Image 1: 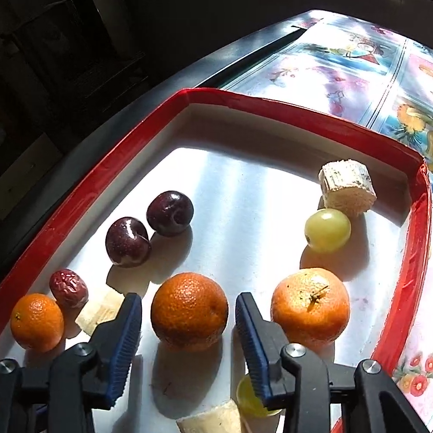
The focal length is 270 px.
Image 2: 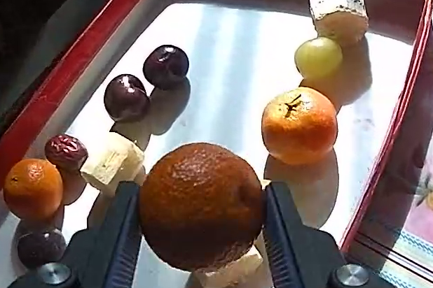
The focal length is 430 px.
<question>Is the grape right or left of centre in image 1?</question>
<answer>right</answer>
